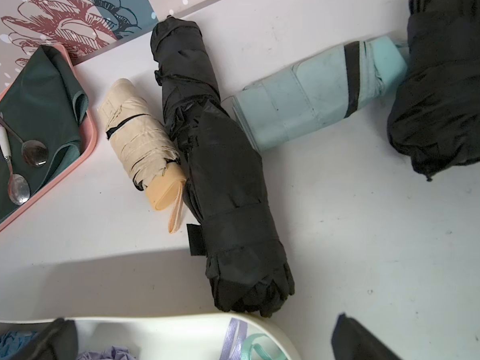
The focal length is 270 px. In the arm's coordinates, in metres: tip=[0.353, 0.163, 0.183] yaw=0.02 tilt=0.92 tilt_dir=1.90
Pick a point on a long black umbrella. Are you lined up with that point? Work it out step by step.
Long black umbrella: at (227, 188)
Going straight down, the gripper lands at: (266, 314)
Gap right in the image ≈ -0.023 m
Gap up in the image ≈ 0.092 m
Image right, in the arm's axes = (cos(yaw), sin(yaw)) = (cos(0.02), sin(0.02)) = (1.000, 0.020)
Image up, in the arm's axes = (-sin(yaw), cos(yaw)) = (-0.020, 1.000)
Move = gap right × image right + gap up × image up = -0.023 × (1.000, 0.020) + 0.092 × (-0.020, 1.000) = (-0.025, 0.092) m
Goal = tip + move = (0.353, 0.163) + (-0.025, 0.092) = (0.328, 0.255) m
Length of the move = √((-0.025)² + 0.092²) = 0.095 m
Lined up (within 0.02 m)? 0.095 ≥ 0.02, so no
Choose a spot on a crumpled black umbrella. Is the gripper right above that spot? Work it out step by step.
Crumpled black umbrella: at (465, 64)
Going straight down, the gripper lands at: (266, 314)
Gap right in the image ≈ 0.155 m
Gap up in the image ≈ 0.152 m
Image right, in the arm's axes = (cos(yaw), sin(yaw)) = (cos(0.02), sin(0.02)) = (1.000, 0.020)
Image up, in the arm's axes = (-sin(yaw), cos(yaw)) = (-0.020, 1.000)
Move = gap right × image right + gap up × image up = 0.155 × (1.000, 0.020) + 0.152 × (-0.020, 1.000) = (0.152, 0.155) m
Goal = tip + move = (0.353, 0.163) + (0.152, 0.155) = (0.505, 0.318) m
Length of the move = √(0.152² + 0.155²) = 0.217 m
Lined up (within 0.02 m)? 0.217 ≥ 0.02, so no
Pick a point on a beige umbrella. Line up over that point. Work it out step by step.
Beige umbrella: at (140, 138)
Going straight down, the gripper lands at: (266, 314)
Gap right in the image ≈ -0.126 m
Gap up in the image ≈ 0.166 m
Image right, in the arm's axes = (cos(yaw), sin(yaw)) = (cos(0.02), sin(0.02)) = (1.000, 0.020)
Image up, in the arm's axes = (-sin(yaw), cos(yaw)) = (-0.020, 1.000)
Move = gap right × image right + gap up × image up = -0.126 × (1.000, 0.020) + 0.166 × (-0.020, 1.000) = (-0.129, 0.163) m
Goal = tip + move = (0.353, 0.163) + (-0.129, 0.163) = (0.224, 0.326) m
Length of the move = √((-0.129)² + 0.163²) = 0.208 m
Already lined up (within 0.02 m)? 0.208 ≥ 0.02, so no
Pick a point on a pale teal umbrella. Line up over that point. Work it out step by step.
Pale teal umbrella: at (307, 102)
Going straight down, the gripper lands at: (266, 314)
Gap right in the image ≈ 0.052 m
Gap up in the image ≈ 0.171 m
Image right, in the arm's axes = (cos(yaw), sin(yaw)) = (cos(0.02), sin(0.02)) = (1.000, 0.020)
Image up, in the arm's axes = (-sin(yaw), cos(yaw)) = (-0.020, 1.000)
Move = gap right × image right + gap up × image up = 0.052 × (1.000, 0.020) + 0.171 × (-0.020, 1.000) = (0.049, 0.172) m
Goal = tip + move = (0.353, 0.163) + (0.049, 0.172) = (0.402, 0.335) m
Length of the move = √(0.049² + 0.172²) = 0.179 m
Already lined up (within 0.02 m)? 0.179 ≥ 0.02, so no
